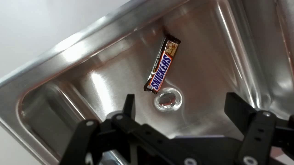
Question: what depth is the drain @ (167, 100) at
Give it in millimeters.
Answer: 394 millimetres or so.

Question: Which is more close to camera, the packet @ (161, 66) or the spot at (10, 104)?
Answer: The spot at (10, 104) sits closer.

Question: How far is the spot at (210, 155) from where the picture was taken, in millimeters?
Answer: The camera is 81 millimetres from the spot at (210, 155).

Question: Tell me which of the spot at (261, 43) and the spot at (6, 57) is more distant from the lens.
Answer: The farther one is the spot at (6, 57).

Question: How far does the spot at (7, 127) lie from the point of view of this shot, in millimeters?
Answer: 268 millimetres from the camera.

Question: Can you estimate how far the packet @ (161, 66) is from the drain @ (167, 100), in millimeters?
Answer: roughly 93 millimetres

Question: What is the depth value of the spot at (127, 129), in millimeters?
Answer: 100 millimetres or so.

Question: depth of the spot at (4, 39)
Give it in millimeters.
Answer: The spot at (4, 39) sits about 329 millimetres away.

